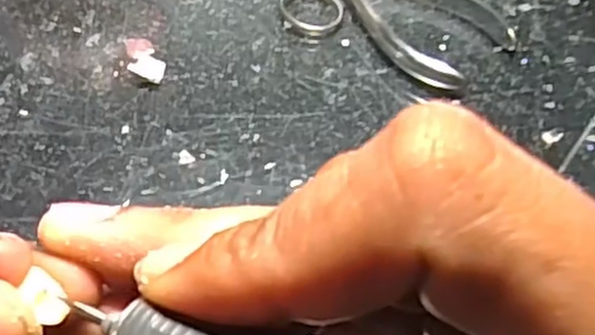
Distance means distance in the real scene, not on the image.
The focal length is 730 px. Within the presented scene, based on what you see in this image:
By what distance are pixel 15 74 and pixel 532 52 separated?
0.703 ft

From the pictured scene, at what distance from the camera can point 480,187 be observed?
8.0cm

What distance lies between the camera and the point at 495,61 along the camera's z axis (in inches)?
12.28

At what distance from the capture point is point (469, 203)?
0.080 meters

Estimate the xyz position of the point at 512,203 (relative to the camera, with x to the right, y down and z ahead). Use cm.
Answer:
(2.3, 0.4, 8.1)

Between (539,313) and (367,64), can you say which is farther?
(367,64)

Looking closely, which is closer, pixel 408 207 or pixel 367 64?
pixel 408 207

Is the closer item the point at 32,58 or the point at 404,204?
the point at 404,204

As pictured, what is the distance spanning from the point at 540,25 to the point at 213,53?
0.459 feet

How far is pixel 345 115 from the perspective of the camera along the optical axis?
0.958 feet

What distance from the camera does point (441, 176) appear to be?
0.080m

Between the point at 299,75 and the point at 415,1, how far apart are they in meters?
0.069

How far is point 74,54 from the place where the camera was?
30.4 cm

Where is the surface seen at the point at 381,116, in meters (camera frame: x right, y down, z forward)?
(0.032, -0.020, 0.292)

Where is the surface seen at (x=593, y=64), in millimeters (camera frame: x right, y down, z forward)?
(120, -42, 313)

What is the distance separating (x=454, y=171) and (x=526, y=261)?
1.2 cm

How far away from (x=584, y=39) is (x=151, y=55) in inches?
7.14

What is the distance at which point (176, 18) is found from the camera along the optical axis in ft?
1.047

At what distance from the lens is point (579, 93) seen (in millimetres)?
304

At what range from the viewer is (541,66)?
31.1cm

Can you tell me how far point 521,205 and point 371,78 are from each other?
0.227 metres
